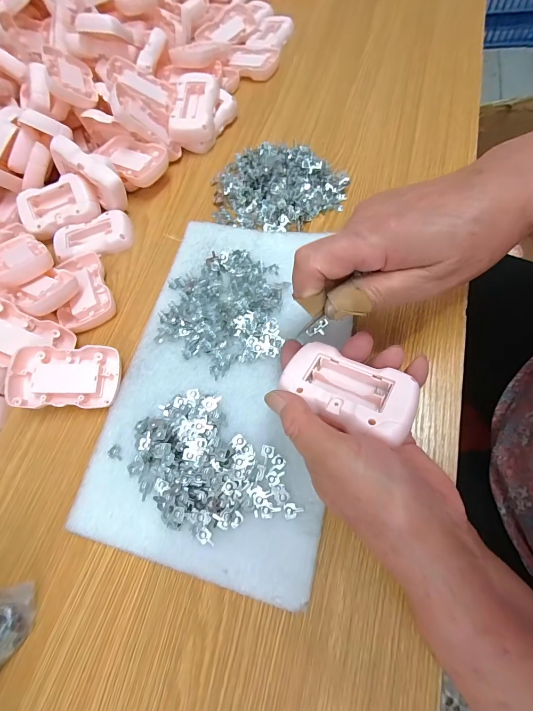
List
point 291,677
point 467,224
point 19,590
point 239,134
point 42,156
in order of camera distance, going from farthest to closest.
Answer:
point 239,134 > point 42,156 > point 19,590 > point 291,677 > point 467,224

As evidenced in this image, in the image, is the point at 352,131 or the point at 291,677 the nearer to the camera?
the point at 291,677

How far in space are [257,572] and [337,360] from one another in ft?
0.497

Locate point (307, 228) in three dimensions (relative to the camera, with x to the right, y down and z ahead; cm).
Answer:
(4.3, -13.4, 35.7)

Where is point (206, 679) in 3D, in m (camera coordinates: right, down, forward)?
(-0.039, 0.208, 0.216)

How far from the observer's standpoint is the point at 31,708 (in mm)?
223

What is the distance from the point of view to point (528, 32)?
1.525 metres

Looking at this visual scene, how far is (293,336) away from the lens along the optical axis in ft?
0.954

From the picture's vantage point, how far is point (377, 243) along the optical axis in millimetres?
184

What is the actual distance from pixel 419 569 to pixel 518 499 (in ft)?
0.656

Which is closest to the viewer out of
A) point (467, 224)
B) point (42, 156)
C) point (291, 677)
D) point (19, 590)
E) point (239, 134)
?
point (467, 224)

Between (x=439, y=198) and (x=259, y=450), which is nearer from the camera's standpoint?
(x=439, y=198)

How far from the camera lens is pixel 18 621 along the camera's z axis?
0.231 metres

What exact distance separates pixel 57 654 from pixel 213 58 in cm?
65.2

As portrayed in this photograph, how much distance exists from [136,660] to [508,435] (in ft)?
1.186

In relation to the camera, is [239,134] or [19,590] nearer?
[19,590]

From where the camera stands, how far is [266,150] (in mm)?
386

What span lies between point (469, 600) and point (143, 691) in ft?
0.700

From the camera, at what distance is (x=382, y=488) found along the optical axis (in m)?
0.167

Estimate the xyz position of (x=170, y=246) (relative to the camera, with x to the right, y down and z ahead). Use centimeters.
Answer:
(-10.5, -12.0, 37.2)

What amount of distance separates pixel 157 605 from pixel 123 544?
0.154 ft

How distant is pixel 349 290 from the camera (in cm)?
20.2

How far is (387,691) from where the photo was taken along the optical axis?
0.660 feet
